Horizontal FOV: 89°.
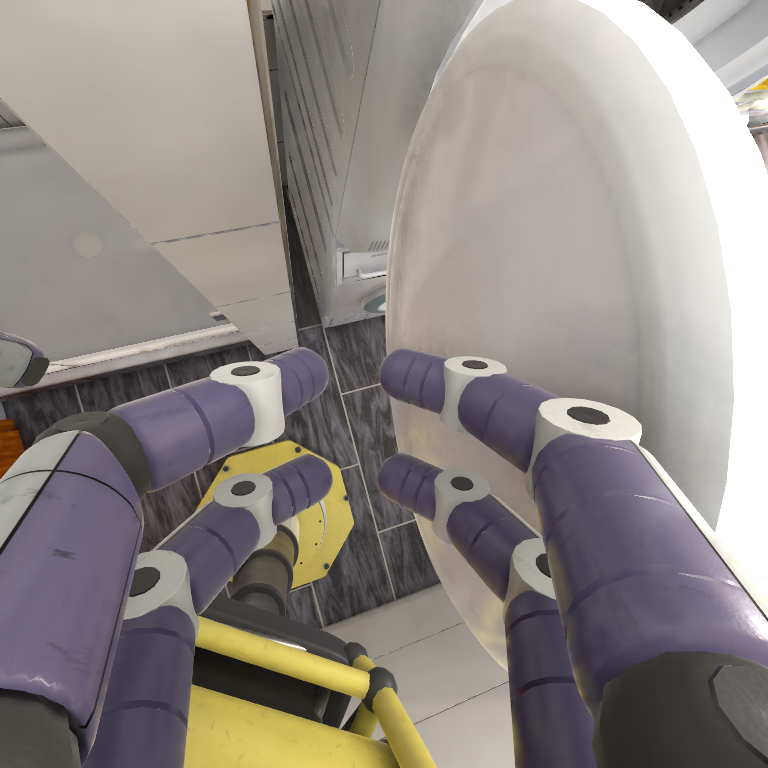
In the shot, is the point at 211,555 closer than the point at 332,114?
Yes

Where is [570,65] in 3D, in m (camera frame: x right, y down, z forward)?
(0.078, -0.132, 0.162)

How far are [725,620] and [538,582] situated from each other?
8.5 cm

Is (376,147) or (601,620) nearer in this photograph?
(601,620)

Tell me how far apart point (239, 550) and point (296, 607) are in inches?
65.31

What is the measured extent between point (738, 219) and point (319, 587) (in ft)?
5.727

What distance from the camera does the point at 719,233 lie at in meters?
0.118

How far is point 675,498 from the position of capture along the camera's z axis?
81mm

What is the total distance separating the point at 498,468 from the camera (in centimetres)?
23.8

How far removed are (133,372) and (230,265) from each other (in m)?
1.205

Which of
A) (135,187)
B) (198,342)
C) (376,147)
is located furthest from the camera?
(198,342)

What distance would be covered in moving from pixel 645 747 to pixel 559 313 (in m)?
0.159

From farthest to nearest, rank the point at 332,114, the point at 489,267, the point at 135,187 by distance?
the point at 332,114 → the point at 135,187 → the point at 489,267

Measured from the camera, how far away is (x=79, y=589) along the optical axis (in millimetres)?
63

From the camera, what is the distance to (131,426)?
4.34 inches

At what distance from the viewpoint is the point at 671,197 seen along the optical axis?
0.418 ft

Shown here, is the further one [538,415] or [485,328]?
[485,328]

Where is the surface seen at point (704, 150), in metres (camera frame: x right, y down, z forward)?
(0.101, -0.073, 0.123)

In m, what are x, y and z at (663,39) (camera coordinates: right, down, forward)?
(0.100, -0.123, 0.140)

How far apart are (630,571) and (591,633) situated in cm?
1.2

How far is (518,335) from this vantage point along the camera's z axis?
0.206m

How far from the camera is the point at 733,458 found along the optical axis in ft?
0.396

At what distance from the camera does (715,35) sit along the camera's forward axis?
49.7 cm
